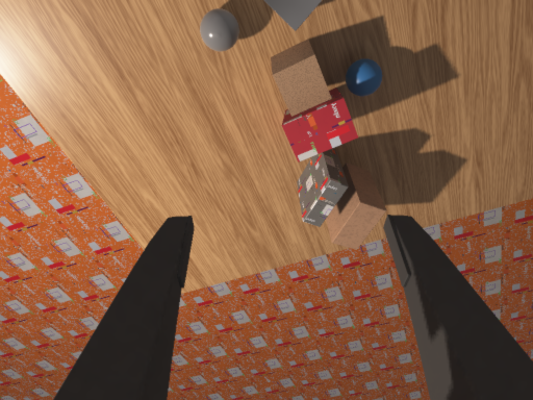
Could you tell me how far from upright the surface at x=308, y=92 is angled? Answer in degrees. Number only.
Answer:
90
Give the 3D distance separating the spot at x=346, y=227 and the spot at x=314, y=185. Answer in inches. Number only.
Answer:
2.5
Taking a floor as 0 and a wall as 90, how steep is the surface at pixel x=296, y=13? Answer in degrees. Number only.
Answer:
0
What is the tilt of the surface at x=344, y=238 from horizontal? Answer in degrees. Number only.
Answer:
1
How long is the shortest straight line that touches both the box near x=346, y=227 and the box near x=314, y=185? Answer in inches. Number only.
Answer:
0.9
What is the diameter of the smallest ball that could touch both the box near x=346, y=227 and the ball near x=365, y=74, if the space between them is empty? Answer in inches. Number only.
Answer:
4.0
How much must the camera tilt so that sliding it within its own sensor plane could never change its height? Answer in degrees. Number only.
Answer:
37
